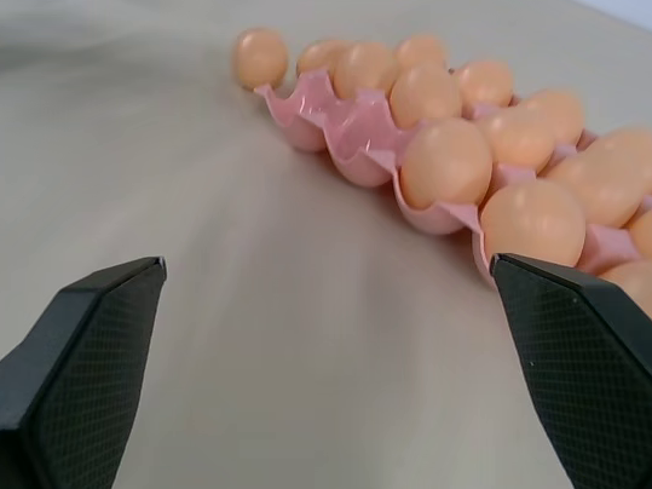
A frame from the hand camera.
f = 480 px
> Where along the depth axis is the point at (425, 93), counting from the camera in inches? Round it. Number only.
11
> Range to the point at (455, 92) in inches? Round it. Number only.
11
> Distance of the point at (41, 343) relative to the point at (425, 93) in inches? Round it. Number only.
10
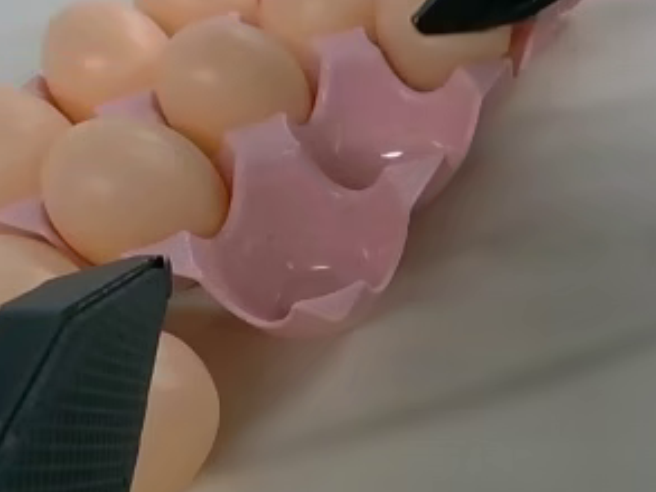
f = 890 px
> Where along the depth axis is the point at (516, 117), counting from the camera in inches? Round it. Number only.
11
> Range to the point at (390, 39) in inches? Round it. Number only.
9
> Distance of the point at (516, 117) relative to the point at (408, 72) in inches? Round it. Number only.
2
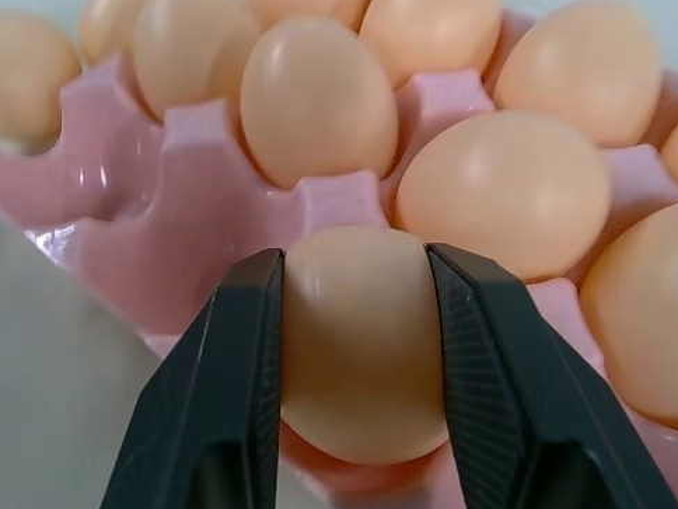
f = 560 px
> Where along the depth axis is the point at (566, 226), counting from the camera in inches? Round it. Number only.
4
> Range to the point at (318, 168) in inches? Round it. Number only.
5
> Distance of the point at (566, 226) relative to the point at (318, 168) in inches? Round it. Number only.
2
